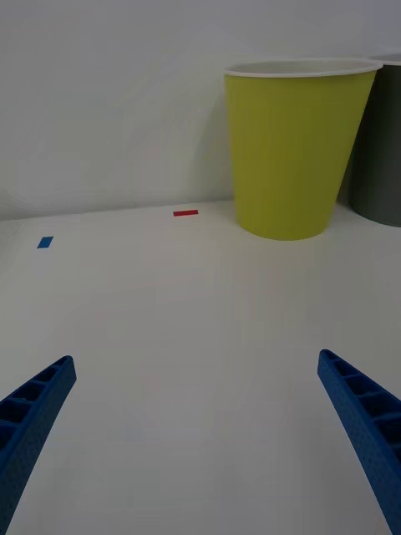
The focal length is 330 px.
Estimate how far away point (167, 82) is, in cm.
52.8
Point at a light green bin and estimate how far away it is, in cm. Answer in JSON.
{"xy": [292, 150], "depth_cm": 41.7}
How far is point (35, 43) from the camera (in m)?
0.487
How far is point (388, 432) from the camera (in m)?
0.107
